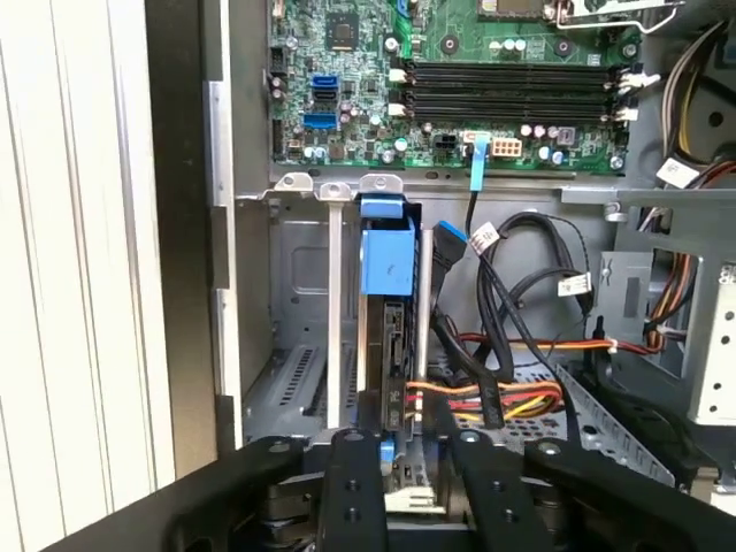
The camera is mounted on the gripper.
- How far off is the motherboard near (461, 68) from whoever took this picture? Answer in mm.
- Approximately 298 mm
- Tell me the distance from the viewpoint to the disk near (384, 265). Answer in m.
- Approximately 0.185 m
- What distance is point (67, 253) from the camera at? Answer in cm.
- Approximately 35.2 cm
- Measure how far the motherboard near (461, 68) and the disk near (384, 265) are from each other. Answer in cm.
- Approximately 18.4 cm
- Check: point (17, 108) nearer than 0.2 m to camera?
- No
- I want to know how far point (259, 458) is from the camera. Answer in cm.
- Approximately 10.6 cm
